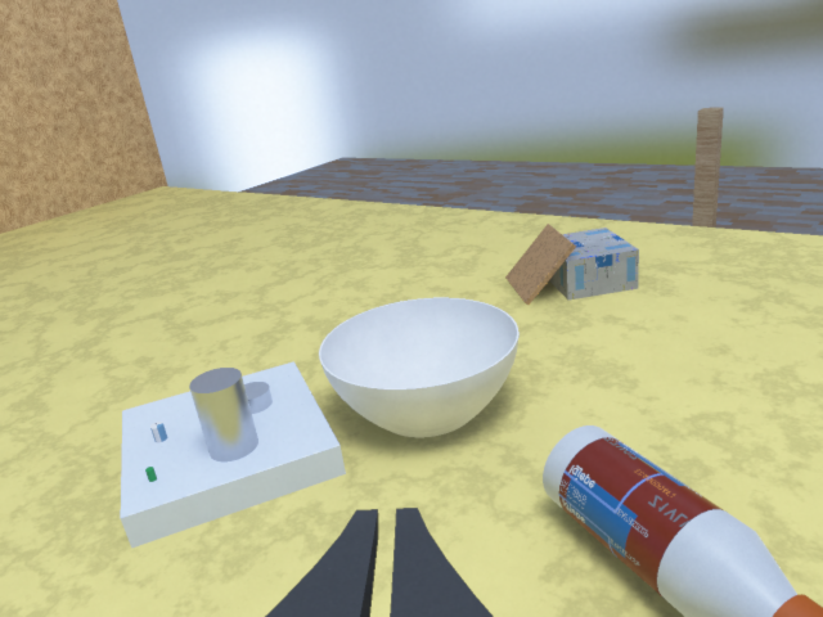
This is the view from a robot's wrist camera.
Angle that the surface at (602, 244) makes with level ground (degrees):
0
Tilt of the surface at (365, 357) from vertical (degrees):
32
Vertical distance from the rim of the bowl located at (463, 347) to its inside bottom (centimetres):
6
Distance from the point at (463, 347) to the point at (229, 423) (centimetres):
20
